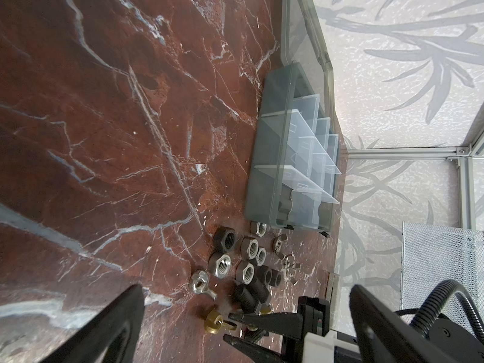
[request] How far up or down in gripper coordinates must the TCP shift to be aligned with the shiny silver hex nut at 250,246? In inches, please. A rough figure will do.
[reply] 4 in down
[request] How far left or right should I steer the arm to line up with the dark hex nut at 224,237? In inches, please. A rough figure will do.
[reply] 1 in left
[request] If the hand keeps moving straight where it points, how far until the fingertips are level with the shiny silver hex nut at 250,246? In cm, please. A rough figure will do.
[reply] ~14 cm
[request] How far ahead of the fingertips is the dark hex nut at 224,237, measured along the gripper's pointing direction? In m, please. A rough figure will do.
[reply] ~0.11 m
